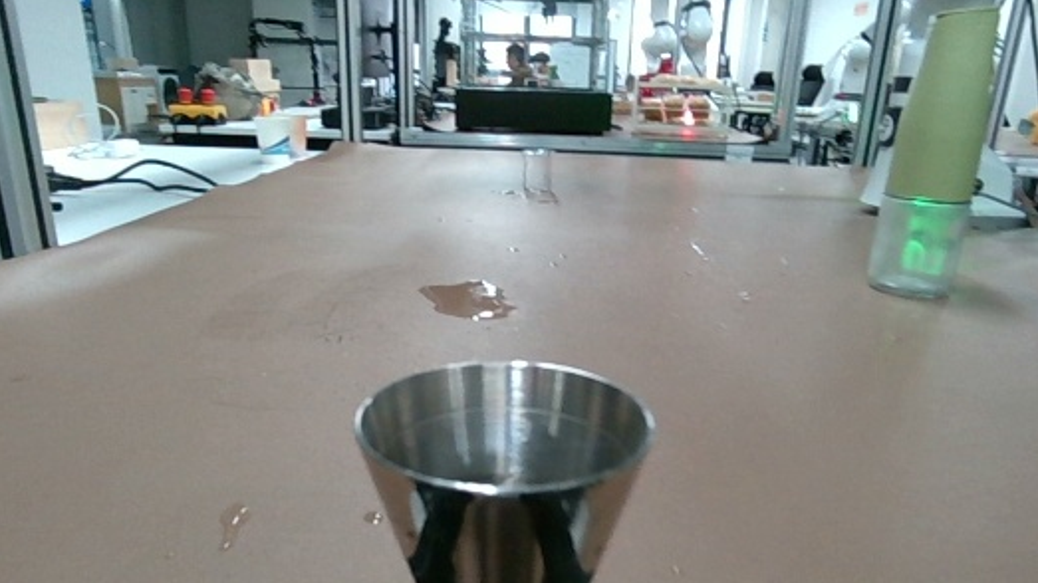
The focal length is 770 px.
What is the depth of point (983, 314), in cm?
62.9
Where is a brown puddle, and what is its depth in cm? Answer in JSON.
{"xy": [477, 300], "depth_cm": 61.3}
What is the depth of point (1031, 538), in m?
0.315
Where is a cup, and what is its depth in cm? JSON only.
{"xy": [917, 244], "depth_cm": 66.5}
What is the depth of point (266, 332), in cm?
51.7
